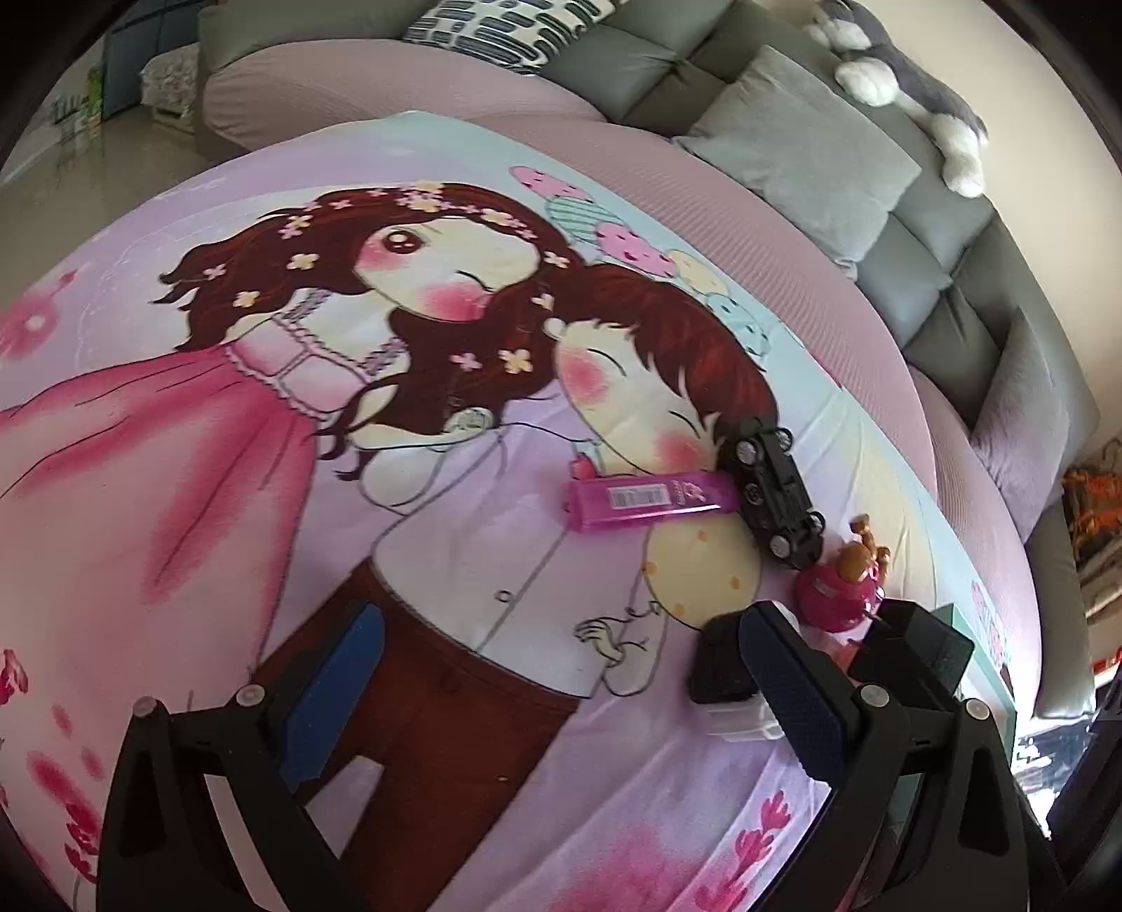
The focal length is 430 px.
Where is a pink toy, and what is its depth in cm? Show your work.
Pixel: (621, 498)
Opposite edges: (649, 475), (655, 520)
Size in the image = sqrt((655 - 649)^2 + (520 - 475)^2) = 45 px
Real size ≈ 1.7 cm
Depth = focal length * real size / size in the image = 430 * 1.7 / 45 = 16.2 cm
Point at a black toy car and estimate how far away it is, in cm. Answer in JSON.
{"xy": [777, 508], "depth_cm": 17.2}
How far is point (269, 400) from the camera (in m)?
0.122
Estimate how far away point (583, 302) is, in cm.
20.2
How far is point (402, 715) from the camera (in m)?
0.101
